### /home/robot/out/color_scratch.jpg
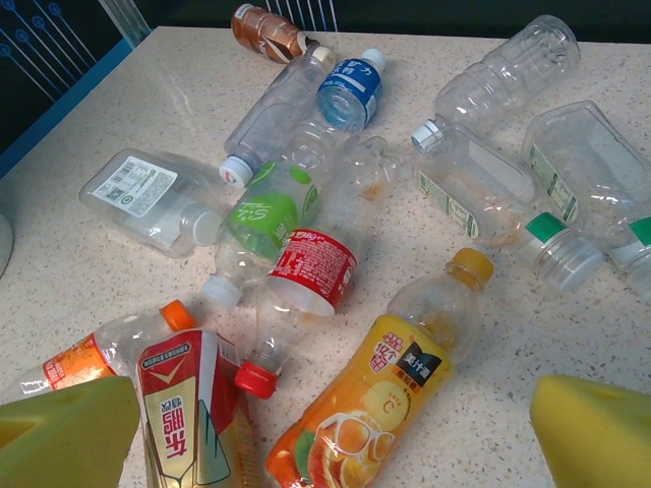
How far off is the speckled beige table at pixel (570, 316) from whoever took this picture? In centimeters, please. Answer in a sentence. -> The distance between the camera and the speckled beige table at pixel (570, 316) comes out to 29.5cm.
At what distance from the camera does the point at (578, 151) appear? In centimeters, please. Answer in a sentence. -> From where the picture was taken, the point at (578, 151) is about 30.5cm away.
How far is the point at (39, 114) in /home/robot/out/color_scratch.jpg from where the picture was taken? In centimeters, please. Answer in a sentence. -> The camera is separated from the point at (39, 114) in /home/robot/out/color_scratch.jpg by 66.5cm.
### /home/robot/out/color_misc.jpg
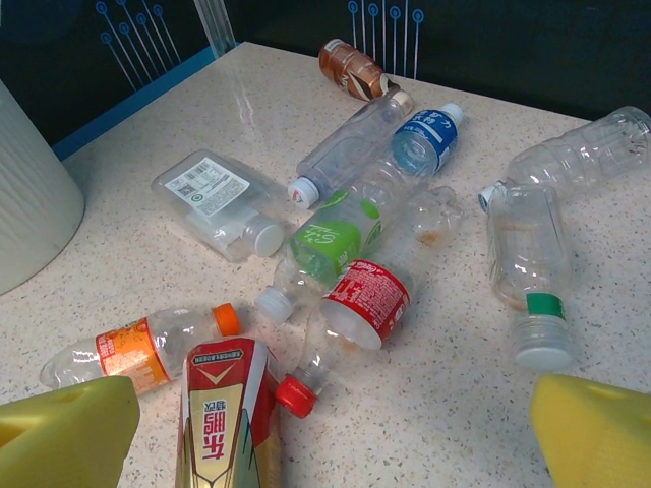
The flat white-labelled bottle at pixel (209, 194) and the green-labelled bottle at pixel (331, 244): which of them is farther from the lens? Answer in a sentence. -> From the camera's viewpoint, the farther of the flat white-labelled bottle at pixel (209, 194) and the green-labelled bottle at pixel (331, 244) is the flat white-labelled bottle.
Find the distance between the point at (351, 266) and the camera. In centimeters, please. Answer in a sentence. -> Looking through the camera, the point at (351, 266) is about 33.6cm away.
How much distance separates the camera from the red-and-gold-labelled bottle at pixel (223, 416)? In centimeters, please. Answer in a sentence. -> The red-and-gold-labelled bottle at pixel (223, 416) sits 26.1cm from the camera.
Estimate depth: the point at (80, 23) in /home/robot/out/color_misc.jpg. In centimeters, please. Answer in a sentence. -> The point at (80, 23) in /home/robot/out/color_misc.jpg is at a depth of 61.6cm.
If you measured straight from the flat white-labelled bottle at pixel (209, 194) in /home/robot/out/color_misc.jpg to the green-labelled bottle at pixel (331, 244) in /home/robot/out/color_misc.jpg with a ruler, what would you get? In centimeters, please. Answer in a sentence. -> The flat white-labelled bottle at pixel (209, 194) in /home/robot/out/color_misc.jpg and the green-labelled bottle at pixel (331, 244) in /home/robot/out/color_misc.jpg sit about 15.9cm from each other.
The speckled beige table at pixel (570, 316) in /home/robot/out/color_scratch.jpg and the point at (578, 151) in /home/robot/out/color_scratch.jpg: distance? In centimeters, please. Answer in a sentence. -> As the crow flies, the speckled beige table at pixel (570, 316) in /home/robot/out/color_scratch.jpg to the point at (578, 151) in /home/robot/out/color_scratch.jpg is 12.8cm.
